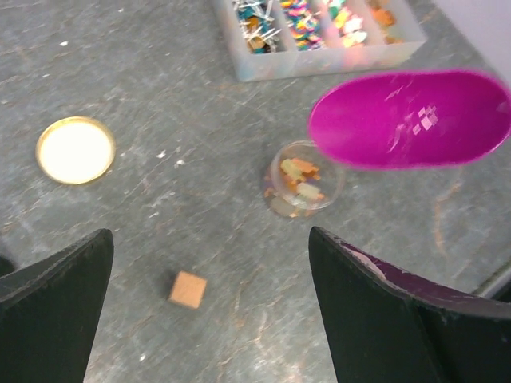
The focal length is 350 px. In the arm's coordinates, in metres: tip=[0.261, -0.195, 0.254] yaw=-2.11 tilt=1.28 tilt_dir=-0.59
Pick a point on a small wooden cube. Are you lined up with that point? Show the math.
Small wooden cube: pixel (188, 289)
Going straight down, the gripper lands at: (177, 292)
Offset right in the picture: about 0.010 m
Offset up in the picture: about 0.003 m
Picture right, in the arm's axes = (cos(yaw), sin(yaw)) = (cos(-2.11), sin(-2.11)) = (-0.513, -0.858)
Picture up, in the arm's axes = (-sin(yaw), cos(yaw)) = (0.858, -0.513)
Move = offset right * picture right + offset up * picture up = 0.010 * (-0.513, -0.858) + 0.003 * (0.858, -0.513) = (-0.003, -0.010) m
Target = tip + move = (0.261, -0.195) + (-0.003, -0.010) = (0.258, -0.205) m
Length of the move = sqrt((-0.003)^2 + (-0.010)^2) = 0.010 m
Lined up (within 0.02 m)? 0.010 < 0.02, so yes
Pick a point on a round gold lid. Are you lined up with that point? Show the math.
Round gold lid: pixel (75, 150)
Going straight down, the gripper lands at: (177, 292)
Offset right in the picture: about -0.124 m
Offset up in the picture: about 0.160 m
Picture right, in the arm's axes = (cos(yaw), sin(yaw)) = (cos(-2.11), sin(-2.11)) = (-0.513, -0.858)
Picture up, in the arm's axes = (-sin(yaw), cos(yaw)) = (0.858, -0.513)
Move = offset right * picture right + offset up * picture up = -0.124 * (-0.513, -0.858) + 0.160 * (0.858, -0.513) = (0.201, 0.024) m
Target = tip + move = (0.261, -0.195) + (0.201, 0.024) = (0.462, -0.171) m
Length of the move = sqrt(0.201^2 + 0.024^2) = 0.202 m
Lined up (within 0.02 m)? 0.202 >= 0.02, so no
